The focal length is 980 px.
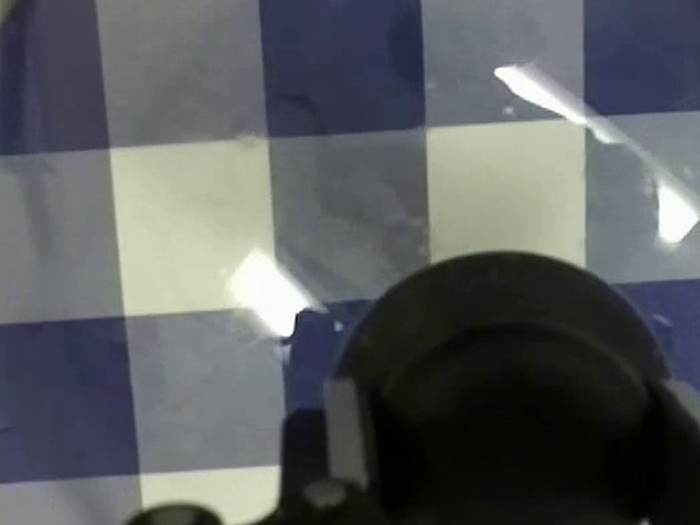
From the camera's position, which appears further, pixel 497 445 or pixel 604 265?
pixel 604 265

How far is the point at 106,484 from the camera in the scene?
0.879 feet

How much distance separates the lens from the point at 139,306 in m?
0.262

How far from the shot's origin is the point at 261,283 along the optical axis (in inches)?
10.31

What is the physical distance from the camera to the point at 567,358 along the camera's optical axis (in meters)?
0.157

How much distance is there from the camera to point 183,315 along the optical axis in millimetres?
262

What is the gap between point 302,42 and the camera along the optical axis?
0.254 metres

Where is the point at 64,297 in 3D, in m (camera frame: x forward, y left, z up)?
(0.261, 0.076, -0.009)

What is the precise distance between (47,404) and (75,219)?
0.051 m

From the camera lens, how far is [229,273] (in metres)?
0.261

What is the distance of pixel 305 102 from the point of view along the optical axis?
0.841 ft

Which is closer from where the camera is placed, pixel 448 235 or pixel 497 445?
pixel 497 445

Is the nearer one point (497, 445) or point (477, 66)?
point (497, 445)

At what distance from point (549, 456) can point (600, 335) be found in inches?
0.91

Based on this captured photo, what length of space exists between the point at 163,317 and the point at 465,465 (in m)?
0.127

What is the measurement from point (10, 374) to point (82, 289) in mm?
31

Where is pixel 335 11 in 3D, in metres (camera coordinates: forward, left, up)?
(0.254, 0.004, 0.063)

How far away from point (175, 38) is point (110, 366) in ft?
0.290

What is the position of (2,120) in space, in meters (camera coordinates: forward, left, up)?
(0.254, 0.090, 0.036)

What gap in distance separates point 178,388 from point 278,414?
0.093 feet

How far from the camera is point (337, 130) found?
258 mm
